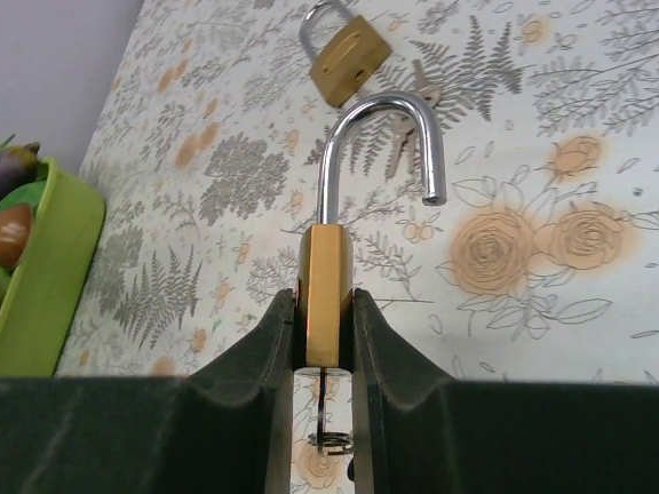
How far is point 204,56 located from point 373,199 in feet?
1.211

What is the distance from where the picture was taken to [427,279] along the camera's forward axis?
231 millimetres

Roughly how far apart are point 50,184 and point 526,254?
0.523 m

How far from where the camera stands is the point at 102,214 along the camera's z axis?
58.0 cm

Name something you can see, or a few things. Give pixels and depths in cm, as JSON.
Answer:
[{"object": "shackle", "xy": [382, 101], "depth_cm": 14.2}, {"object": "brass padlock", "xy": [325, 272], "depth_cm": 12.0}]

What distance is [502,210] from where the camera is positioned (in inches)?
8.43

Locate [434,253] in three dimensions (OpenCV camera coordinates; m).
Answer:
(0.054, 0.003, 0.233)

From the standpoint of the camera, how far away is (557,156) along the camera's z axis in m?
0.204

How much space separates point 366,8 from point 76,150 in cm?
65.4

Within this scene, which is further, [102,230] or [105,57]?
[105,57]

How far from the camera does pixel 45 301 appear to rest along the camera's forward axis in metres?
0.511

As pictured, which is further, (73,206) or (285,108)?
(73,206)

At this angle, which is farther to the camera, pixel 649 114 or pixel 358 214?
pixel 358 214

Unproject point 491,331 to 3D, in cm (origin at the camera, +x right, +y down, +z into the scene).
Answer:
(7.2, 3.8, 20.0)

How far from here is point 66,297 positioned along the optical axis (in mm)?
535

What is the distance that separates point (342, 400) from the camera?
0.243 m

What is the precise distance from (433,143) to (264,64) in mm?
340

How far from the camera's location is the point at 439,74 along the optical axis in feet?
0.880
